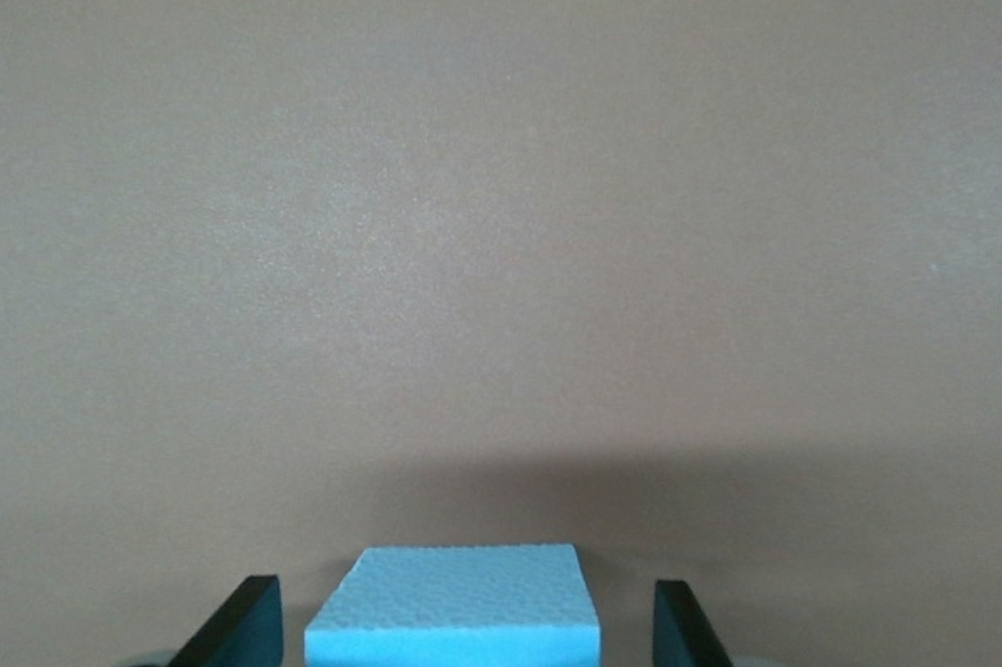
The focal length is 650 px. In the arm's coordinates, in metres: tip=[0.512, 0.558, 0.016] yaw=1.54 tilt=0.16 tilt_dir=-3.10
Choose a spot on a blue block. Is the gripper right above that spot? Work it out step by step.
Blue block: at (452, 656)
Where the gripper would land: (473, 594)
Gap right in the image ≈ 0.000 m
Gap up in the image ≈ 0.002 m
Image right, in the arm's axes = (cos(yaw), sin(yaw)) = (cos(1.54), sin(1.54)) = (0.031, 1.000)
Image up, in the arm's axes = (-sin(yaw), cos(yaw)) = (-1.000, 0.031)
Move = gap right × image right + gap up × image up = 0.000 × (0.031, 1.000) + 0.002 × (-1.000, 0.031) = (-0.002, 0.000) m
Goal = tip + move = (0.512, 0.558) + (-0.002, 0.000) = (0.510, 0.558) m
Length of the move = √((-0.002)² + 0.000²) = 0.002 m
Lined up (within 0.02 m)? 0.002 < 0.02, so yes
